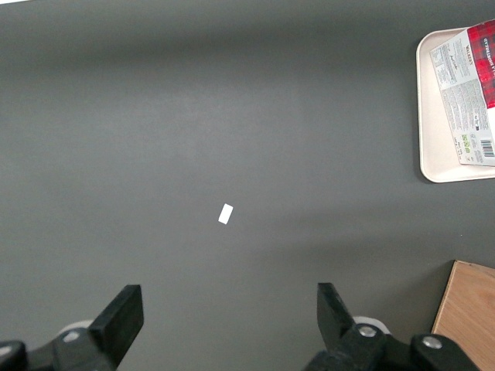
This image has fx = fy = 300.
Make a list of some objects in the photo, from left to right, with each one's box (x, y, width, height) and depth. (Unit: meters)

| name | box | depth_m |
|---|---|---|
| small white paper piece | [218, 204, 15, 20] | 0.568 |
| white plastic tray | [417, 29, 78, 153] | 0.542 |
| red white cardboard box | [430, 20, 65, 146] | 0.458 |

